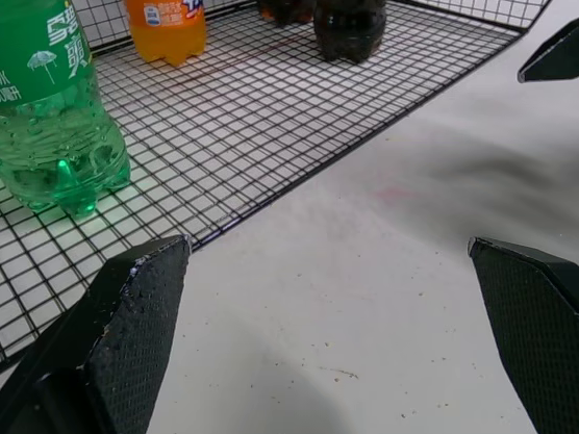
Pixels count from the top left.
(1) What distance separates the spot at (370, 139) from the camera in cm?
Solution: 26.1 centimeters
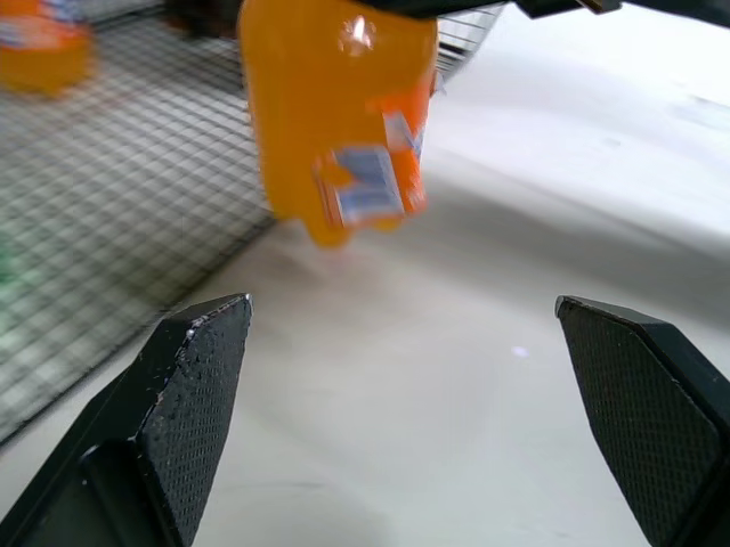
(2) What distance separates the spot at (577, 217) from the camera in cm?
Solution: 26.0 centimeters
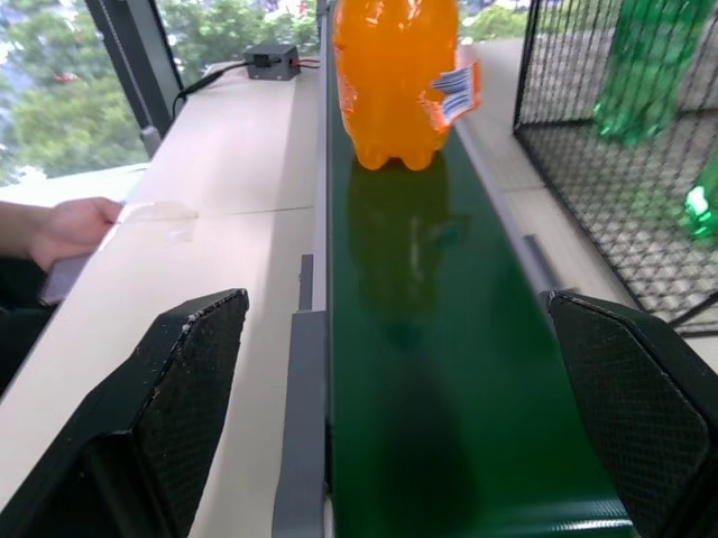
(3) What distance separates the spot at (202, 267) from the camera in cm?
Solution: 30.0 centimeters
